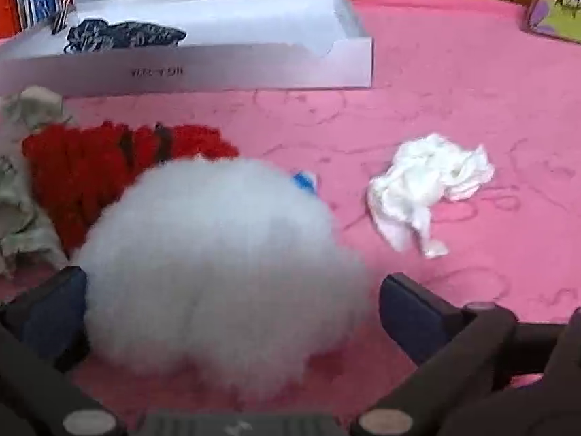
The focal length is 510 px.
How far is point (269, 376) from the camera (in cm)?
13.0
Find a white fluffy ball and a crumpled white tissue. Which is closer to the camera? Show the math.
White fluffy ball: at (218, 267), depth ~ 13.8 cm
Crumpled white tissue: at (426, 189), depth ~ 19.9 cm
Depths: 13.8 < 19.9
Closer to the camera: white fluffy ball
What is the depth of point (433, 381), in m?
0.07
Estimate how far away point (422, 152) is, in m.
0.21
